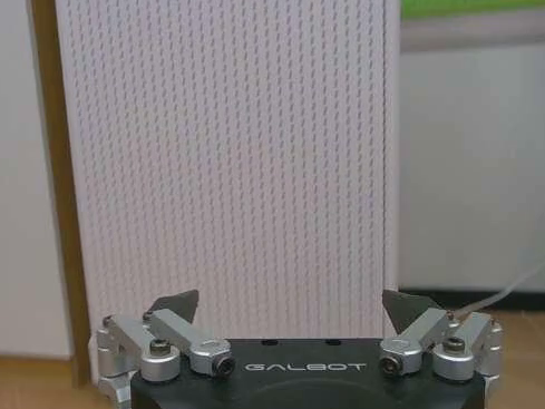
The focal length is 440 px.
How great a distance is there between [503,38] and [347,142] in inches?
27.04

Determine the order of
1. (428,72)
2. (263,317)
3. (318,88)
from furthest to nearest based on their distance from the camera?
(428,72) → (263,317) → (318,88)

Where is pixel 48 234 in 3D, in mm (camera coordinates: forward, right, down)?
(833, -429, 58)

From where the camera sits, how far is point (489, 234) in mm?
1167

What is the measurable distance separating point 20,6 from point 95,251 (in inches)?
17.72

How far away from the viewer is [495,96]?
110.4cm

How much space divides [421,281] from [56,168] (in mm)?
956

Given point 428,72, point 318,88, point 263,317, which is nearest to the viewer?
point 318,88

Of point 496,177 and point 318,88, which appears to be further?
point 496,177

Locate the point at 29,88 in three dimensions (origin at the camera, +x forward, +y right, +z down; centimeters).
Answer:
(78.2, -43.9, -20.9)

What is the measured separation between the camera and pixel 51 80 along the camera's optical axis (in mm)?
808

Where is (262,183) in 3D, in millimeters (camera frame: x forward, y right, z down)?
(702, -17, -34)

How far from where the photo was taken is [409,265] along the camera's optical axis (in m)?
1.221

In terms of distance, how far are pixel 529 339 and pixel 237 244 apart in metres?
0.778

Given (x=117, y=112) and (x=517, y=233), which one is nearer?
(x=117, y=112)

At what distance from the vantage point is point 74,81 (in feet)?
2.387

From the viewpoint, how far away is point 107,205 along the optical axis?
0.758 metres

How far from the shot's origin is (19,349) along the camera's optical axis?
89.9 cm

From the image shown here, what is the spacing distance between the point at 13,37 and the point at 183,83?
0.343m

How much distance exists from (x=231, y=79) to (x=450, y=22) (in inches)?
27.67

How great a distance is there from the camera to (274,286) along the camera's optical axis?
28.77 inches

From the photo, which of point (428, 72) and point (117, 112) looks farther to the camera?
point (428, 72)

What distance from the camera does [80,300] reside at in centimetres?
87.9
